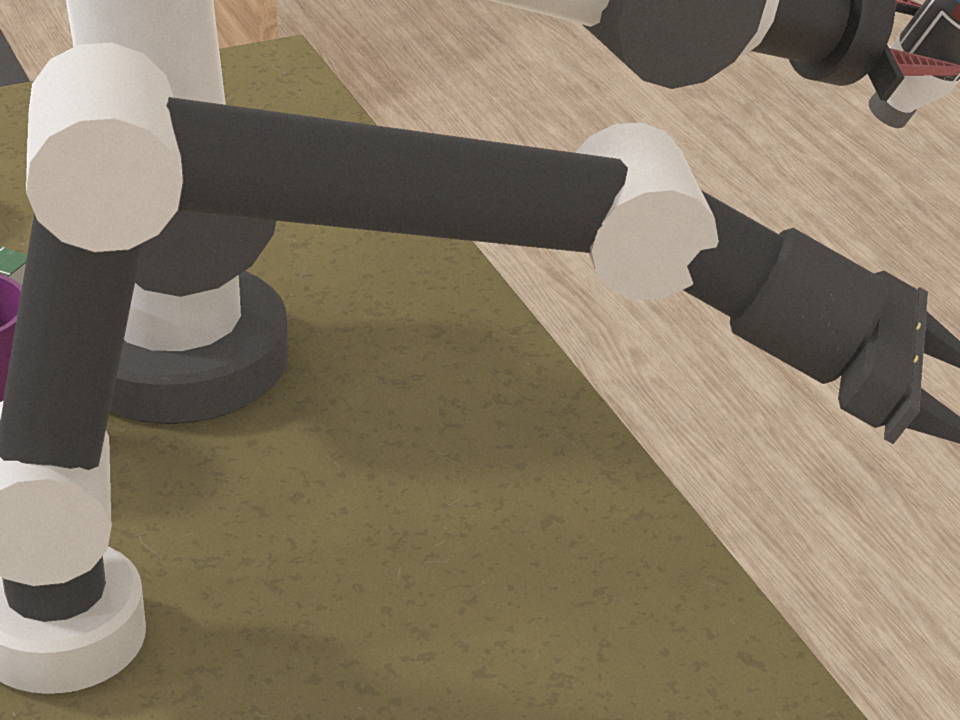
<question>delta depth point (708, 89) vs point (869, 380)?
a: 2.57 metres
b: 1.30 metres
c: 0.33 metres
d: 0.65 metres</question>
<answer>a: 2.57 metres</answer>
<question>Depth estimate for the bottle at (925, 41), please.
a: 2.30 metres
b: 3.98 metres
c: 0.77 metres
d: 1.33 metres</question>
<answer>d: 1.33 metres</answer>
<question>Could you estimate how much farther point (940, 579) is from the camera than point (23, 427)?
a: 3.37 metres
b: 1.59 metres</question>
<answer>b: 1.59 metres</answer>
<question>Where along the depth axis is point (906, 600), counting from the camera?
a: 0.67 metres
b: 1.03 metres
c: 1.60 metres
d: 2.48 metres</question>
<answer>d: 2.48 metres</answer>
